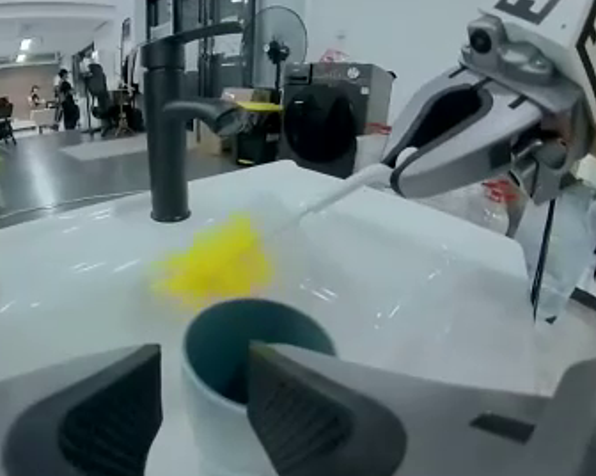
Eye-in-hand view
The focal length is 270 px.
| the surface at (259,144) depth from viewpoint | 7 feet |
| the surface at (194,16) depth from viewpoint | 10 feet |
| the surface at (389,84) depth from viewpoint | 5 feet |
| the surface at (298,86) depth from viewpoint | 6 feet |
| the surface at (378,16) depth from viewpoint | 6 feet |
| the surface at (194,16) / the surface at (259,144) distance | 9 feet |
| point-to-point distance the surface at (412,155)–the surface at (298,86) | 6 feet |
